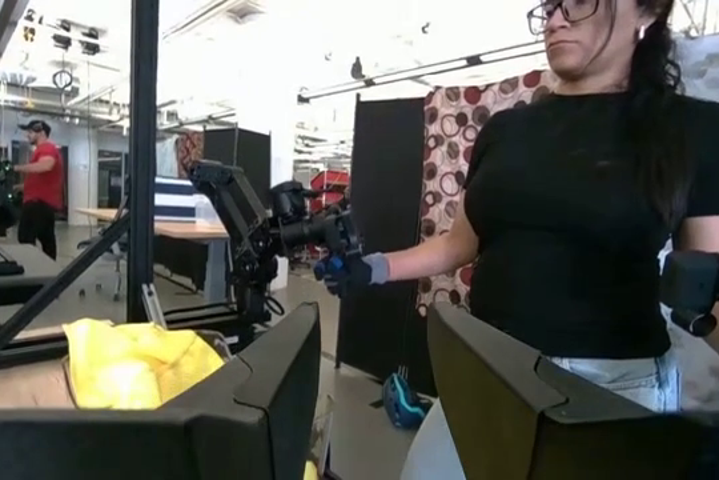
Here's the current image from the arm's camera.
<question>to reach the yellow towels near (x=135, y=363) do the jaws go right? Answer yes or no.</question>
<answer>No</answer>
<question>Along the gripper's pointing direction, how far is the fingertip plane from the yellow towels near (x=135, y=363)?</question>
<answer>23.4 centimetres</answer>
